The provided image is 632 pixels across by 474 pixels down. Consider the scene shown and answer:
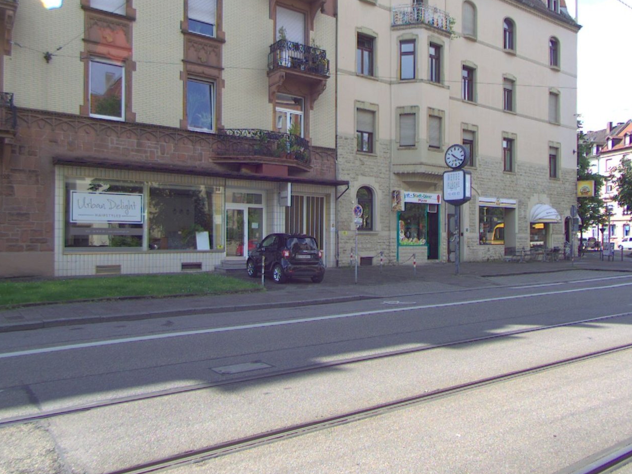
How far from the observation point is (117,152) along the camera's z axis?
16498mm

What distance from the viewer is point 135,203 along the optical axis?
1687cm

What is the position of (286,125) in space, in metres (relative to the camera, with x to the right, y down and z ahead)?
(-1.29, -4.52, 20.94)

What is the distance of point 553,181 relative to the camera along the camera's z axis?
3360 cm

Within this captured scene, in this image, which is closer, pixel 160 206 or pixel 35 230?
pixel 35 230

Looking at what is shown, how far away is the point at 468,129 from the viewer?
2848 centimetres

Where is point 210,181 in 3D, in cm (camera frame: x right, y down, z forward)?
(-400, -200, 1856)

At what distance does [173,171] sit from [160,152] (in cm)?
79

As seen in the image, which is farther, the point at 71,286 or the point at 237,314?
the point at 71,286

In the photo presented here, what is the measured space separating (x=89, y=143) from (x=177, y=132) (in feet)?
10.2

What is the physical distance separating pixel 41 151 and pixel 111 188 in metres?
5.19

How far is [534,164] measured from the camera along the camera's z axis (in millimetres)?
32286

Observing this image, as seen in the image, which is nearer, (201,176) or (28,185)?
(28,185)

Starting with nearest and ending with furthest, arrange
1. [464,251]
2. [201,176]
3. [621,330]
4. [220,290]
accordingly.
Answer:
[621,330] → [220,290] → [201,176] → [464,251]

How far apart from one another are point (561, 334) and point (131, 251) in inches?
533

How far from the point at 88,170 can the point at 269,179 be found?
6991mm

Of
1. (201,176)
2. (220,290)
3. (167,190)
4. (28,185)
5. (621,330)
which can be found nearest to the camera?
(621,330)

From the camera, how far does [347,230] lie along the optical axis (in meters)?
22.7

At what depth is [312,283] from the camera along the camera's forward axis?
14.8m

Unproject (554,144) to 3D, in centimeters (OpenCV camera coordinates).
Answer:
(1566, -589, 3383)

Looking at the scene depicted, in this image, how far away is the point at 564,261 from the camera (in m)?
27.4

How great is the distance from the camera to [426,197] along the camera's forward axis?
84.4 ft

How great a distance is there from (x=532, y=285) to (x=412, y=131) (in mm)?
9810
